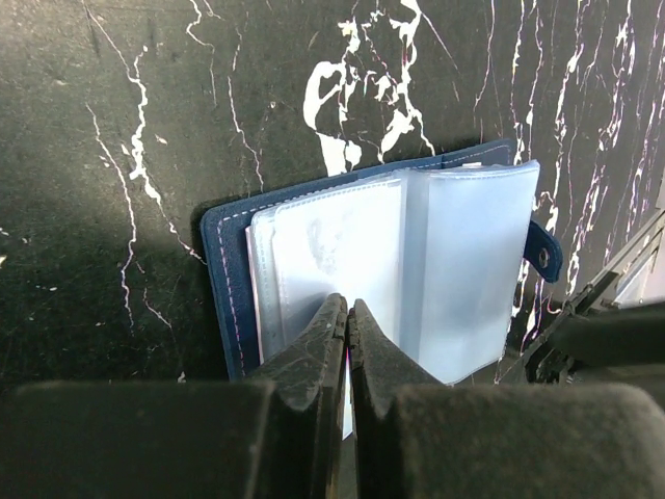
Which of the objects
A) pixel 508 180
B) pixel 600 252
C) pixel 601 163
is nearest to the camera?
pixel 508 180

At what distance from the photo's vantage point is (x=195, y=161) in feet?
0.38

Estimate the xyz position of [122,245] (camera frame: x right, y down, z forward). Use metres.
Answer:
(-0.049, -0.001, 0.107)

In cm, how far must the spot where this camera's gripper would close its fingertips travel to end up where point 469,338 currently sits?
8.8

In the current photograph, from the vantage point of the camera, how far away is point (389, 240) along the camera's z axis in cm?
16.8

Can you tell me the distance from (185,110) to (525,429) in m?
0.10

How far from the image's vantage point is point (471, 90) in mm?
191

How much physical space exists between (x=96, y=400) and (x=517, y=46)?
23.0 centimetres

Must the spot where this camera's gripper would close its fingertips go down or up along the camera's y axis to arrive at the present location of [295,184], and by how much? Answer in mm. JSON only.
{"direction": "up", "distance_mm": 39}

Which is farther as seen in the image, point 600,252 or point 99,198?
point 600,252

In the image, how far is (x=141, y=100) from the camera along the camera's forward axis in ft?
0.33

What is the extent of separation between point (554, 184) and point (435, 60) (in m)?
0.16

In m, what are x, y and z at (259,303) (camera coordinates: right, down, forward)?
(-0.022, 0.016, 0.135)

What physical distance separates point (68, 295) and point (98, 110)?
0.04m

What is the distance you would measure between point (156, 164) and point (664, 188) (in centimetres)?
65.3

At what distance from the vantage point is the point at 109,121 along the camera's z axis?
0.10m

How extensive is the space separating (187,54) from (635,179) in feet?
1.54

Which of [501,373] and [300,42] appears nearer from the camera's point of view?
[300,42]

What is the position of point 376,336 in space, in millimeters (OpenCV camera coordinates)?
(11, 21, 107)

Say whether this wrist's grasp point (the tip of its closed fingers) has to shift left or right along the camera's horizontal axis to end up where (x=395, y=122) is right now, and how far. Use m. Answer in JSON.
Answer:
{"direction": "right", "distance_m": 0.018}

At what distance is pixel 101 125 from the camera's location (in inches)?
3.84

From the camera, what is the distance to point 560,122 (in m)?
0.27

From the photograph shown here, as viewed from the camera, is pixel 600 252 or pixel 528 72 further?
pixel 600 252

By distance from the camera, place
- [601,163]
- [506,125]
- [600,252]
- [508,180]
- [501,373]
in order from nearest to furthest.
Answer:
[508,180]
[506,125]
[501,373]
[601,163]
[600,252]

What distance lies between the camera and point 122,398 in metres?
0.03

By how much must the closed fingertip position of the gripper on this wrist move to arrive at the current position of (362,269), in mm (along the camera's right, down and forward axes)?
(6, -12, 13)

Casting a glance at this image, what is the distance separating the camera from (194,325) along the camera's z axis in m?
0.13
